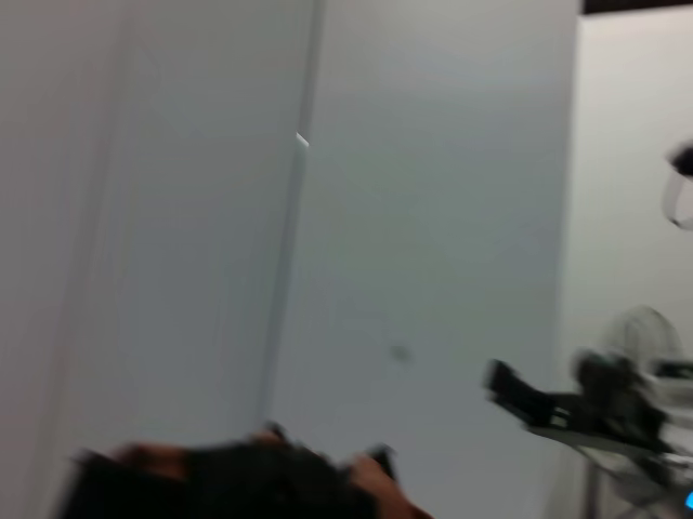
Tell me if the spot at (378, 213) is nearer to the camera than 2 metres. -> yep
I want to know how far the spot at (299, 31) is from the camera. -> 1.062 metres
I want to know how far the spot at (513, 28) is from the camera. -> 0.977 metres
